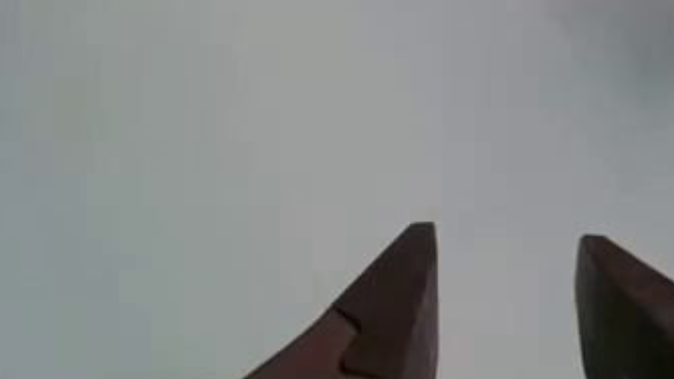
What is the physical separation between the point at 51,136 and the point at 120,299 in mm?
80

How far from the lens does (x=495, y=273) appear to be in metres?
0.36

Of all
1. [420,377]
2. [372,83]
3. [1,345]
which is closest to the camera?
[420,377]

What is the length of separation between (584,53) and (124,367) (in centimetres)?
30.3

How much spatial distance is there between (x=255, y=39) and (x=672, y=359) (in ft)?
1.00

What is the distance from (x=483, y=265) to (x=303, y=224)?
0.10 m

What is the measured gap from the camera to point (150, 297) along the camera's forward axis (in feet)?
1.05

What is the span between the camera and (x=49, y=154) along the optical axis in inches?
12.61

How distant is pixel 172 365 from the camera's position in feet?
1.05

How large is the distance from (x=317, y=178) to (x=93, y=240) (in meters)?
0.10

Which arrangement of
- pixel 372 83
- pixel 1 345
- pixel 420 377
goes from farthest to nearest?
pixel 372 83 → pixel 1 345 → pixel 420 377

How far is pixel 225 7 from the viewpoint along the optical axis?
344 millimetres

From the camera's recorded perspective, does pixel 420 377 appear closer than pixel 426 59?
Yes

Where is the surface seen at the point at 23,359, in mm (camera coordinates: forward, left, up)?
(308, 130, -71)

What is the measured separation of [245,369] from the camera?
325mm

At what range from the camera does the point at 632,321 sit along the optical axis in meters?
0.08

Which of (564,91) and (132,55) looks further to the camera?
(564,91)

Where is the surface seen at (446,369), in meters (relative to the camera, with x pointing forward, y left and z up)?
(0.344, -0.058, -0.094)

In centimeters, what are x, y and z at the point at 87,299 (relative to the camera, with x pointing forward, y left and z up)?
(31.6, 10.8, -4.8)

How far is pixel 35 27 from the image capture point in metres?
0.33

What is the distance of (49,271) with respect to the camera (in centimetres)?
31.5

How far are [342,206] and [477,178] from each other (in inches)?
3.08

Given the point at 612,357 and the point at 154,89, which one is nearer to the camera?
the point at 612,357
